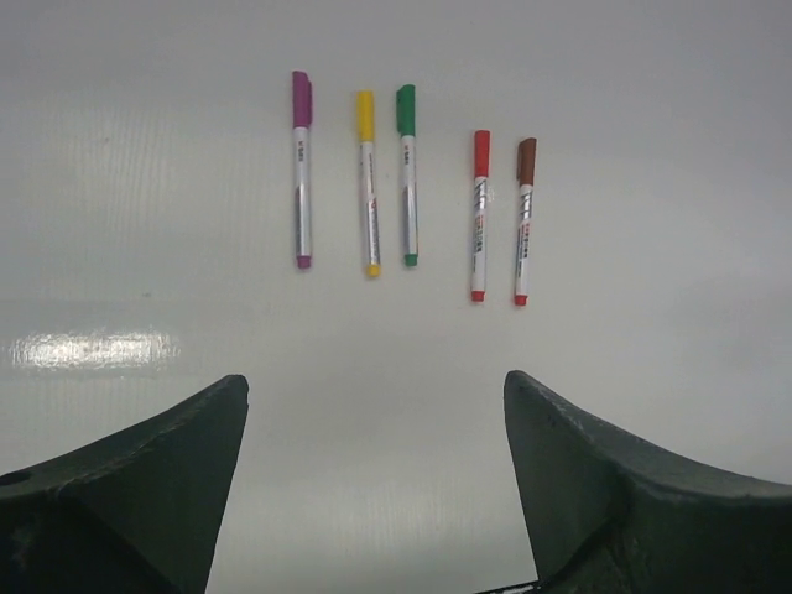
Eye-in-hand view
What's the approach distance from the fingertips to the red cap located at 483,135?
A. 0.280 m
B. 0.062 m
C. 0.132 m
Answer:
A
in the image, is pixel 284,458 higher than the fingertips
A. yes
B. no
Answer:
B
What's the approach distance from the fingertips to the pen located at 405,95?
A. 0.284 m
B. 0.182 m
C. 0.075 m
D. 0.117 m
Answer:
A
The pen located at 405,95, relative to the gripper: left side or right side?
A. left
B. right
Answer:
B
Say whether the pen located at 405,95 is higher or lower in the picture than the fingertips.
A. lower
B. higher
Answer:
B
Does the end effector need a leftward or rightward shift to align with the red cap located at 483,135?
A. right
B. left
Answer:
A
